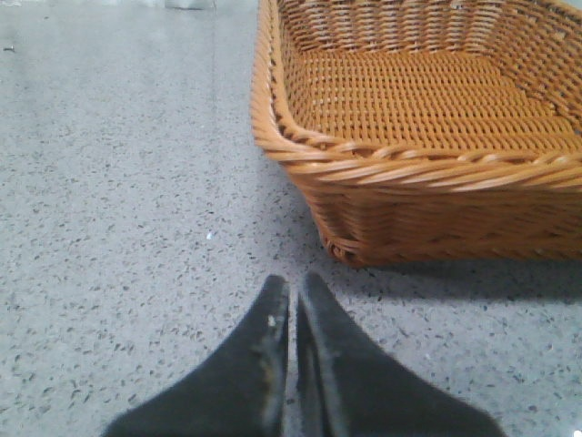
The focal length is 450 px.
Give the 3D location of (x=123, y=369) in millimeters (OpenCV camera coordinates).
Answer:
(-57, 57, 153)

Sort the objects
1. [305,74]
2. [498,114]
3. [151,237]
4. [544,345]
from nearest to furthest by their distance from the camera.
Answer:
[544,345], [151,237], [498,114], [305,74]

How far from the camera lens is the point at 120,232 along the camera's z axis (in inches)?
8.22

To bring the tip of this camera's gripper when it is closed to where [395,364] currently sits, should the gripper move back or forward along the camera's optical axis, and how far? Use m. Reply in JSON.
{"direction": "back", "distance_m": 0.046}

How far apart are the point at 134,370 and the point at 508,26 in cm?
40.3

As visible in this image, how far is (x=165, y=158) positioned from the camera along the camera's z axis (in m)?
0.266

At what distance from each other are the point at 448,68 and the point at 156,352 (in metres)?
0.328

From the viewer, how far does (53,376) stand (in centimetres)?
14.9

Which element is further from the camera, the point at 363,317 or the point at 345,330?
the point at 363,317

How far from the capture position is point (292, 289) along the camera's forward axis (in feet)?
0.330

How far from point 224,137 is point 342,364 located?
23.9cm

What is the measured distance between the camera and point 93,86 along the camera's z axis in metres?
0.356

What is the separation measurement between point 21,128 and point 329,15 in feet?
0.873

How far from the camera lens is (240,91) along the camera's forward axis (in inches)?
14.18

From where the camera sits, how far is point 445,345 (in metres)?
0.166

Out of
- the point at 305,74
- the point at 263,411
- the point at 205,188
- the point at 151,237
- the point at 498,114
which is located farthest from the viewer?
the point at 305,74

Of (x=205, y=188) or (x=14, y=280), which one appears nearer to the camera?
(x=14, y=280)

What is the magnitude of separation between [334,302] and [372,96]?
10.34 inches

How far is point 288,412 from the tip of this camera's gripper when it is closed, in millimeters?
45

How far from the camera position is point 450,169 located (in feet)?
0.446

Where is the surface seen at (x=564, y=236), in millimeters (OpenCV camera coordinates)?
(110, 14, 182)

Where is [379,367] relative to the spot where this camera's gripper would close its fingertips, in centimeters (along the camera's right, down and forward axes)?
(1.4, -0.7, -4.7)

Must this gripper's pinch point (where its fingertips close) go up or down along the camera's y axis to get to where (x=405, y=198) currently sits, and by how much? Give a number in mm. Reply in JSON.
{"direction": "up", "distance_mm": 33}

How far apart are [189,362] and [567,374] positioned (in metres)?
0.132

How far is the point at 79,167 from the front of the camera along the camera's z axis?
0.255m

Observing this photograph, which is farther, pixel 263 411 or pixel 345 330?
pixel 345 330

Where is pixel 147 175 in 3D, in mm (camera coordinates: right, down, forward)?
(-80, -14, 250)
